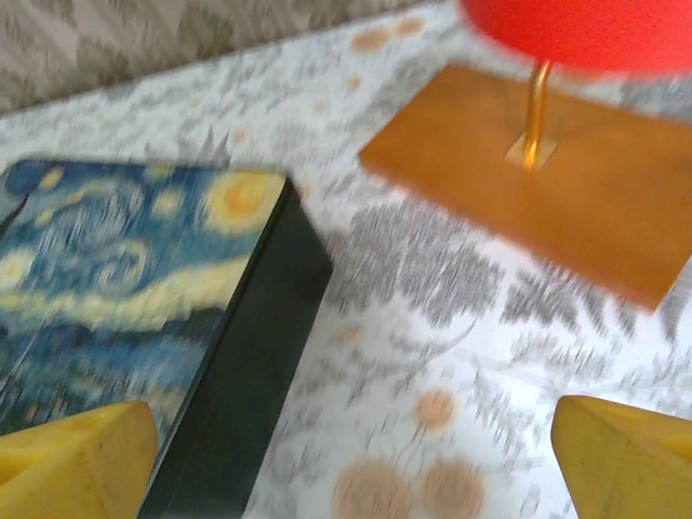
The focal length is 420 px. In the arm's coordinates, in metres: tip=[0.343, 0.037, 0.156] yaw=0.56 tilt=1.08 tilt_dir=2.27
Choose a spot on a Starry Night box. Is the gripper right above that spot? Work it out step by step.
Starry Night box: pixel (164, 285)
Spot straight below the gripper: (429, 494)
Offset right in the picture ≈ -0.107 m
Offset up in the picture ≈ 0.085 m
Picture right, in the arm's axes = (cos(yaw), sin(yaw)) = (cos(0.56), sin(0.56)) = (0.847, 0.531)
Picture up, in the arm's axes = (-sin(yaw), cos(yaw)) = (-0.531, 0.847)
Move = offset right × picture right + offset up × picture up = -0.107 × (0.847, 0.531) + 0.085 × (-0.531, 0.847) = (-0.136, 0.015) m
Target = tip + move = (0.343, 0.037) + (-0.136, 0.015) = (0.207, 0.052) m
Length of the move = √((-0.136)² + 0.015²) = 0.137 m
Lined up (within 0.02 m)? 0.137 ≥ 0.02, so no
